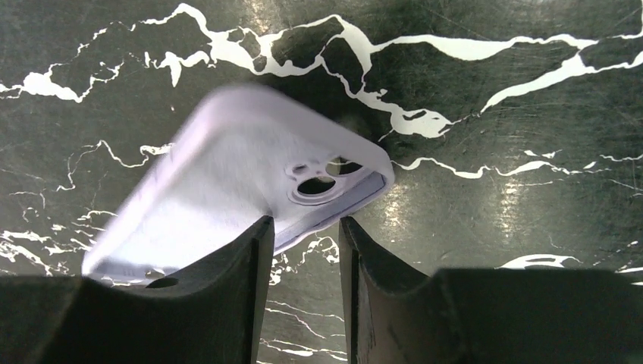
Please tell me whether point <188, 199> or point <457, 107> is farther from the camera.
point <188, 199>
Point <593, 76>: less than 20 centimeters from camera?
yes
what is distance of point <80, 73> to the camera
around 13.7 centimeters
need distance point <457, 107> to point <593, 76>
around 3.8 centimeters
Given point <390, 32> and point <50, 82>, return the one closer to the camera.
point <390, 32>
